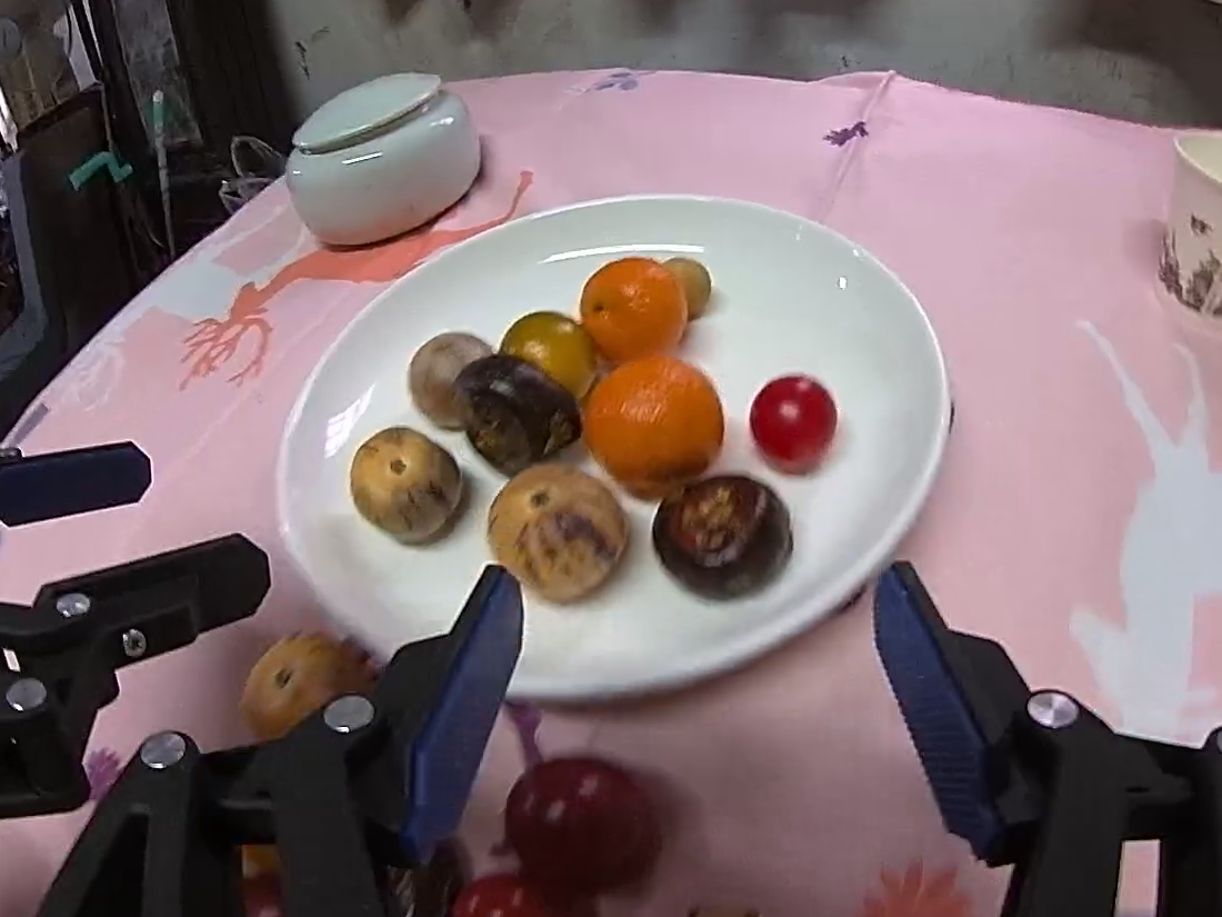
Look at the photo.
Question: Determine the physical width of the red cherry tomato at (x=794, y=417).
Answer: 31 mm.

Question: How wide should I open the fingers to get around the dark brown fruit at (x=720, y=532)?
Answer: 40 mm.

Question: How wide must the gripper open to fit around the bright orange mandarin at (x=652, y=422)?
Answer: 45 mm.

Question: The dark brown fruit at (x=720, y=532) — depth?
Answer: 197 mm.

